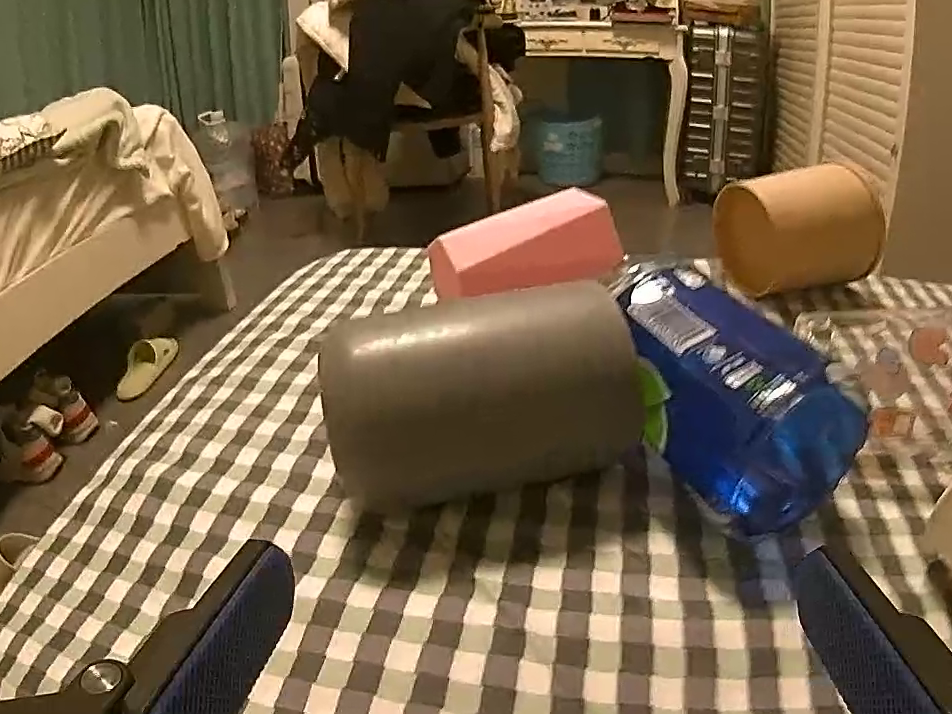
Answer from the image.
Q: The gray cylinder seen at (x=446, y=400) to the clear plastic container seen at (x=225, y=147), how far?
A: 2602 mm
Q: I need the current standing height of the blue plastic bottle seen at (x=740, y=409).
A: 66 mm
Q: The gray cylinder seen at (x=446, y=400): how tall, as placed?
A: 66 mm
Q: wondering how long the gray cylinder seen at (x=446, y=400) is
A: 101 mm
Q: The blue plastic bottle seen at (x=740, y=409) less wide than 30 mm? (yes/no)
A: no
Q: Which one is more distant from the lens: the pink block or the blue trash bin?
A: the blue trash bin
